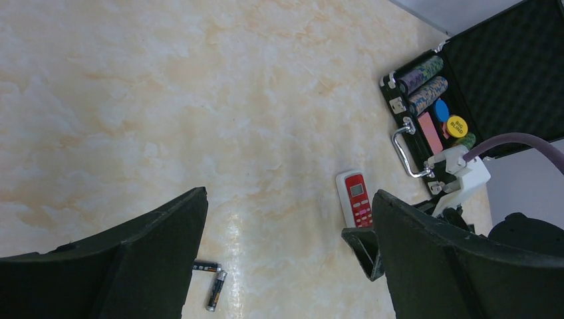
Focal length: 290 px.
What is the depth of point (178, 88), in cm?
33.9
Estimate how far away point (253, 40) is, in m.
0.41
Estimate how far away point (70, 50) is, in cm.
28.4
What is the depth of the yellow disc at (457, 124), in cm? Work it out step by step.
True span ≈ 5.1 cm
Edges: (457, 115), (457, 137)
Apparent span = 137 - 115 = 22 px
Distance from the camera = focal length · true span / apparent span = 290 · 5.1 / 22 = 67.2 cm
